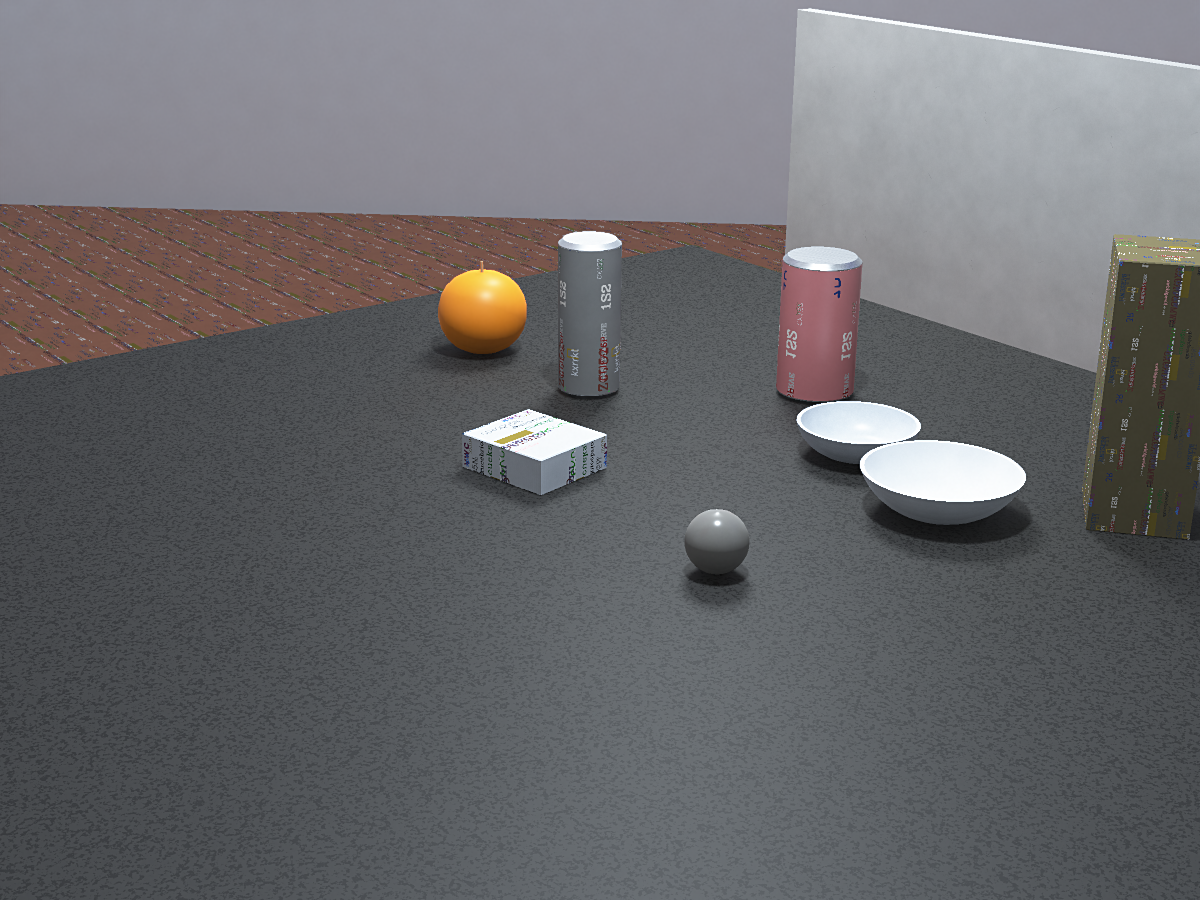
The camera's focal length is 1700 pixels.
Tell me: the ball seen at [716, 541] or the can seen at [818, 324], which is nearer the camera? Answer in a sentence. Of the ball seen at [716, 541] and the can seen at [818, 324], the lower depth value goes to the ball.
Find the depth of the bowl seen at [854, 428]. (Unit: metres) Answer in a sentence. Along the camera's viewing axis, the bowl seen at [854, 428] is 1.35 metres out.
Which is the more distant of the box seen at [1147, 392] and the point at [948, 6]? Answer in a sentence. Depth comparison of the box seen at [1147, 392] and the point at [948, 6]: the farther is the point at [948, 6].
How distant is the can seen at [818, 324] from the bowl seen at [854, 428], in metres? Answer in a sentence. The vector from the bowl seen at [854, 428] to the can seen at [818, 324] has a length of 0.10 metres.
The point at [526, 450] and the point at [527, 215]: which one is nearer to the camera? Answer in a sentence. Between the point at [526, 450] and the point at [527, 215], the one more in the foreground is the point at [526, 450].
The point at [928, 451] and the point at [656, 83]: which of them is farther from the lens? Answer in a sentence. Seen from the camera, of the point at [928, 451] and the point at [656, 83] the further one is the point at [656, 83].
